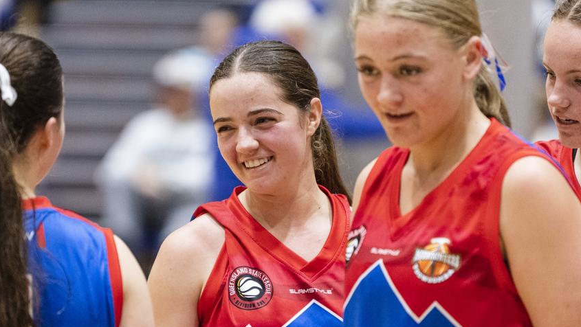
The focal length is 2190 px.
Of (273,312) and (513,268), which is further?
(273,312)

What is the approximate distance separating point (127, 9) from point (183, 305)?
1408 cm

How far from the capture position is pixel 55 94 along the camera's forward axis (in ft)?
14.4

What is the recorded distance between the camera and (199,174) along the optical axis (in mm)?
13832

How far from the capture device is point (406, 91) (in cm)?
388

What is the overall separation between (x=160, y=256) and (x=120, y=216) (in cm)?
898

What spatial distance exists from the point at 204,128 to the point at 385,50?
10.1m

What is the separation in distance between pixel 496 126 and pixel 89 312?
2.79ft

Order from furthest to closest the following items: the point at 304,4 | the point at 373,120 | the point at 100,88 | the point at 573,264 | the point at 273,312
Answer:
1. the point at 100,88
2. the point at 304,4
3. the point at 373,120
4. the point at 273,312
5. the point at 573,264

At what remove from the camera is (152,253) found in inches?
549

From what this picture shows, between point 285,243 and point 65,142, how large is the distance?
12744 millimetres

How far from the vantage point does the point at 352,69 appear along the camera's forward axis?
12.5m

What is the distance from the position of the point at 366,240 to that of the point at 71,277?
0.57 meters

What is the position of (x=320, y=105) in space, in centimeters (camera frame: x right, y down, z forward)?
(8, -15, 549)

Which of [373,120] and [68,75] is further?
[68,75]

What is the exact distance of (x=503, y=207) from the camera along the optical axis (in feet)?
12.4

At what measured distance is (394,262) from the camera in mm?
4019

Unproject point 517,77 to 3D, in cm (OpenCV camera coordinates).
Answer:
(97, -37, 934)

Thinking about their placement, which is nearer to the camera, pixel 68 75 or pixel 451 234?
pixel 451 234

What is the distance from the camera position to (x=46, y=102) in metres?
4.33

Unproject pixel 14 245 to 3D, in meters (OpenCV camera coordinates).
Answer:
(-0.51, 0.15, 4.08)

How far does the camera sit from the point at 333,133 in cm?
589

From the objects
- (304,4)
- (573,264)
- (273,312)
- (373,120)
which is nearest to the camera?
(573,264)
